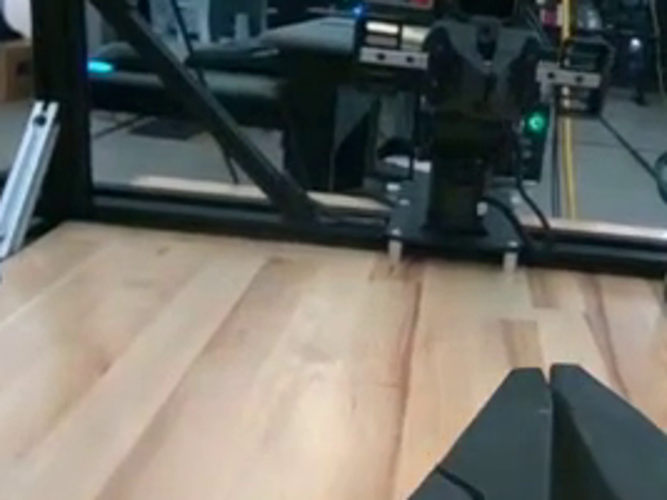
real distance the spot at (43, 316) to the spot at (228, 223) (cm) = 22.6
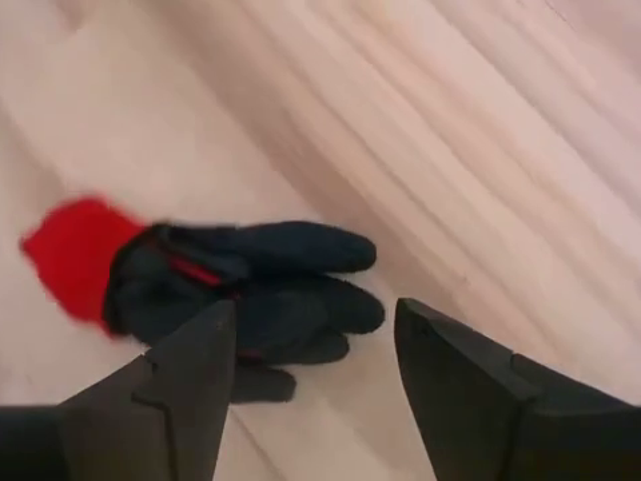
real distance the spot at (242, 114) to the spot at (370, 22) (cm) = 10.1
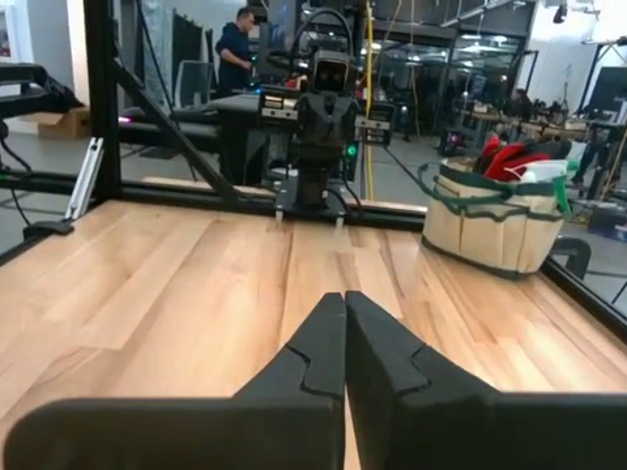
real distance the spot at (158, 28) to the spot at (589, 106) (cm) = 470.8
